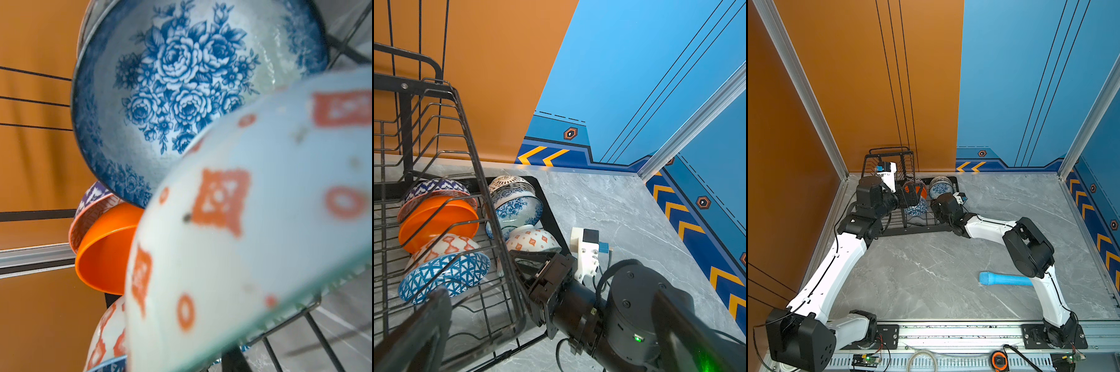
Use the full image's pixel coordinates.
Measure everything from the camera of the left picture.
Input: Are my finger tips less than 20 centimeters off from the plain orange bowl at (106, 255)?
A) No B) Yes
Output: B)
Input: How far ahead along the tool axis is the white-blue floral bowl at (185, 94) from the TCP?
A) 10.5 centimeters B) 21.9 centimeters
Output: A)
